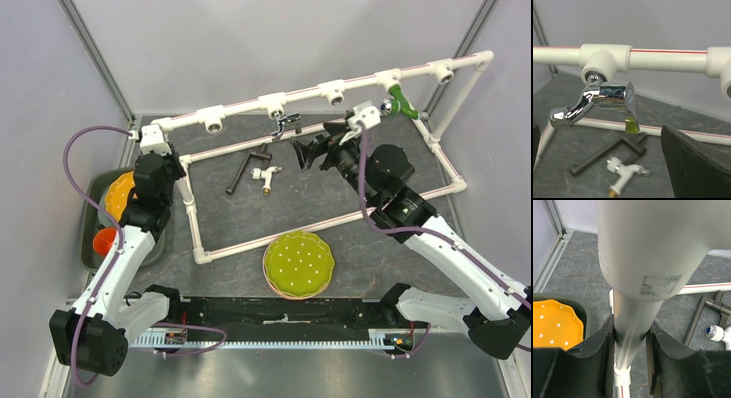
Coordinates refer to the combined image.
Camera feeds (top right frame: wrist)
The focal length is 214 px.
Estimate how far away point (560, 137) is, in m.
0.684
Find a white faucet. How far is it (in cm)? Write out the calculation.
Position in the image: (621, 167)
Opposite edges: (610, 157), (628, 181)
Span in pixels = √((628 - 610)² + (181 - 157)²) = 30 px
Real span ≈ 7.3 cm
Depth = focal length · real span / span in pixels = 214 · 7.3 / 30 = 52.1 cm
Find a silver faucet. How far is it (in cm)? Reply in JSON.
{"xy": [595, 103], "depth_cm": 22.0}
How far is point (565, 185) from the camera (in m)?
0.561
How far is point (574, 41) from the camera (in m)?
0.830
